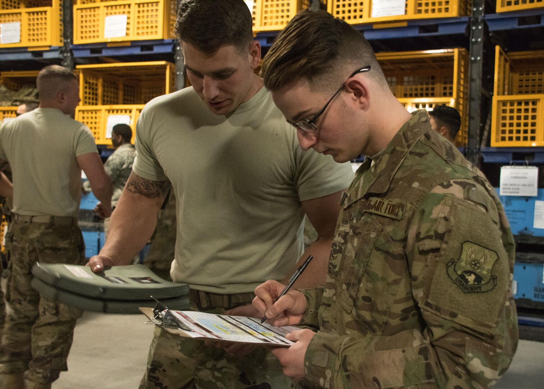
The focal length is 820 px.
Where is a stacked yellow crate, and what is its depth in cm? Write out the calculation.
Location: (119, 93)
Edge pixels: (75, 117), (172, 64)
Span in pixels = √((172 - 75)² + (117 - 64)²) = 111 px
Real span ≈ 61.5 cm
Depth = focal length · real span / span in pixels = 820 · 61.5 / 111 = 454.3 cm
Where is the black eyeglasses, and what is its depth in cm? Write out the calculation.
Location: (310, 123)
Edge pixels: (297, 129), (368, 65)
Span in pixels = √((368 - 297)² + (129 - 65)²) = 96 px
Real span ≈ 14.8 cm
Depth = focal length · real span / span in pixels = 820 · 14.8 / 96 = 126.4 cm
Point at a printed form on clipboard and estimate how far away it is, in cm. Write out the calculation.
Location: (219, 327)
Edge pixels: (140, 309), (299, 328)
Span in pixels = √((299 - 140)² + (328 - 309)²) = 160 px
Real span ≈ 24.6 cm
Depth = focal length · real span / span in pixels = 820 · 24.6 / 160 = 126.1 cm
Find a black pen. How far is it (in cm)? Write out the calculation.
Location: (292, 281)
Edge pixels: (261, 325), (311, 255)
Span in pixels = √((311 - 261)² + (325 - 255)²) = 86 px
Real span ≈ 14.8 cm
Depth = focal length · real span / span in pixels = 820 · 14.8 / 86 = 141.1 cm
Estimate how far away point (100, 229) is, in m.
4.31
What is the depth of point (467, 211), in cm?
109.1
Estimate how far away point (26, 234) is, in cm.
271.2
